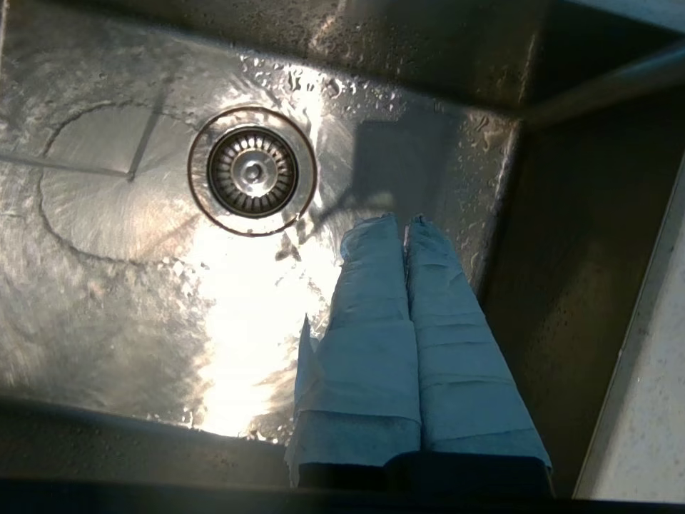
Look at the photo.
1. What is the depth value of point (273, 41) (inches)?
14 inches
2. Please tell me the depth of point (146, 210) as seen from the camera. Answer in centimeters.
40 centimeters
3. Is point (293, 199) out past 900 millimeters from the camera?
no
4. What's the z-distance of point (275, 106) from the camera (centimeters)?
39 centimeters
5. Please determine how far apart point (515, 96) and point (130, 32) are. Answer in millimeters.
316 millimeters
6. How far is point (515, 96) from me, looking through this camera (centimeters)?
36 centimeters
